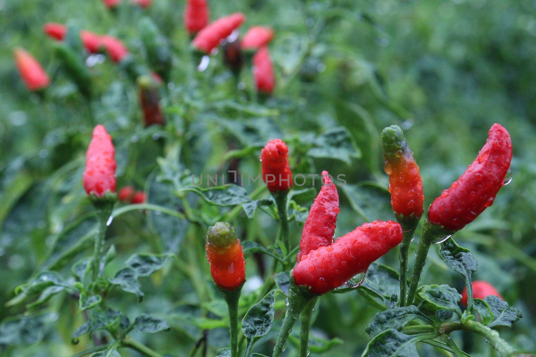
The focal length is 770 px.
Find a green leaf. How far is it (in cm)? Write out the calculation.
Position in the image: (221, 194)
Edges: (179, 190), (249, 197)
Span in the image = √((249 − 179)² + (197 − 190)²) = 70 px
True span ≈ 2.2 cm
Depth = focal length × true span ÷ span in the image = 770 × 2.2 ÷ 70 = 24.2 cm
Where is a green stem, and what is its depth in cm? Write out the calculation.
Position in the image: (404, 252)
Edges: (401, 305), (409, 217)
Span in the image = √((409 − 401)² + (305 − 217)²) = 88 px
True span ≈ 2.4 cm
Depth = focal length × true span ÷ span in the image = 770 × 2.4 ÷ 88 = 21.0 cm
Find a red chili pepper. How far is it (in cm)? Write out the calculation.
Position in the image: (347, 256)
Edges: (296, 283), (401, 227)
Span in the image = √((401 − 296)² + (283 − 227)²) = 119 px
True span ≈ 3.0 cm
Depth = focal length × true span ÷ span in the image = 770 × 3.0 ÷ 119 = 19.4 cm
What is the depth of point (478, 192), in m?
0.197
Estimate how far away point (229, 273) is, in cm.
20.9
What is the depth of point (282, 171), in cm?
22.2
